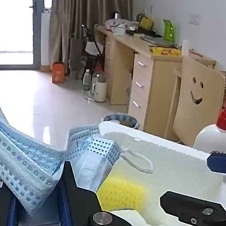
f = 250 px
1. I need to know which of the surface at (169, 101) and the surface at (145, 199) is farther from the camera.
The surface at (169, 101)
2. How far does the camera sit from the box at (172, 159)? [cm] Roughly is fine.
28 cm
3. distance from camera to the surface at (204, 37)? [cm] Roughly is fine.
198 cm
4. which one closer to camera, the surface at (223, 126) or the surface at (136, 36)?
The surface at (223, 126)
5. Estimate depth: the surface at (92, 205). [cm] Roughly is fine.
9 cm
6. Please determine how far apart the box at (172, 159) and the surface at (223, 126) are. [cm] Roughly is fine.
14 cm
